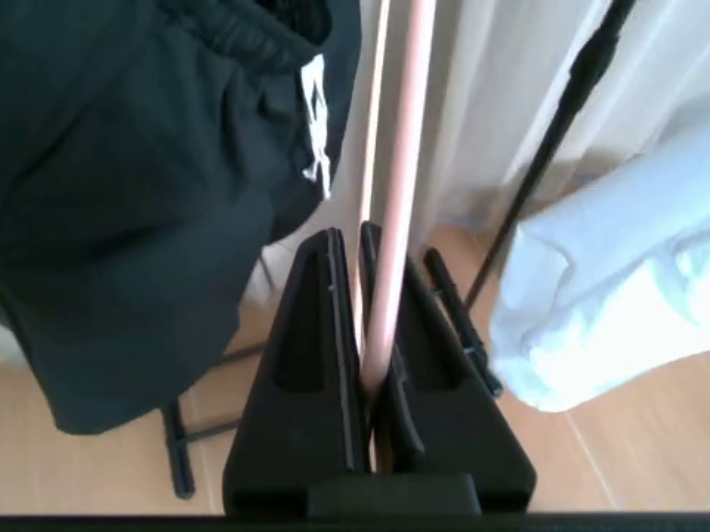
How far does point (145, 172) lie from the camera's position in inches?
12.48

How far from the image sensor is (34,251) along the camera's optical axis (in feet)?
0.968

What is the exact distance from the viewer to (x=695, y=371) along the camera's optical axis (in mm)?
1233

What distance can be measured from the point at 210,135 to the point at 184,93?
0.039 metres

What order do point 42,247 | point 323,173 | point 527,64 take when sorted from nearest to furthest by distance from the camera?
point 42,247 < point 323,173 < point 527,64

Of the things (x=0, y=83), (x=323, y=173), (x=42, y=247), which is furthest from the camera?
(x=323, y=173)

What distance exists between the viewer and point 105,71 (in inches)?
10.61

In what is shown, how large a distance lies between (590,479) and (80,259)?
116.9 cm

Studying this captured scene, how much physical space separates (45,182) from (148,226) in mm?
78

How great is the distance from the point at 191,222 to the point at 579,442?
1103 millimetres

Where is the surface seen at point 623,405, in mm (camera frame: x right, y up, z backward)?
(627, -330, -1193)

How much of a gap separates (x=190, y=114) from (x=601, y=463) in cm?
117.9

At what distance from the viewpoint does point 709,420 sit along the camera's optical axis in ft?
3.864

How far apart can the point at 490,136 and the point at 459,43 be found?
0.358 metres

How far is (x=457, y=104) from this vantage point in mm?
883

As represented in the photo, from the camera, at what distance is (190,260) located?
0.385m

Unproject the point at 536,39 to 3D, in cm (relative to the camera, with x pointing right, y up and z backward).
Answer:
(31.2, 39.6, -87.0)

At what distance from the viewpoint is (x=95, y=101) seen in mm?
273

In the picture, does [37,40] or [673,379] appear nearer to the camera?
[37,40]

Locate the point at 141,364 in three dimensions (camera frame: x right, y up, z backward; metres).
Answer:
(-0.196, -0.090, -0.425)

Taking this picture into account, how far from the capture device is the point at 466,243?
140.6cm

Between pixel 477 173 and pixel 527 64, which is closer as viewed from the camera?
pixel 527 64

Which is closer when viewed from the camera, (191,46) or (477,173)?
(191,46)
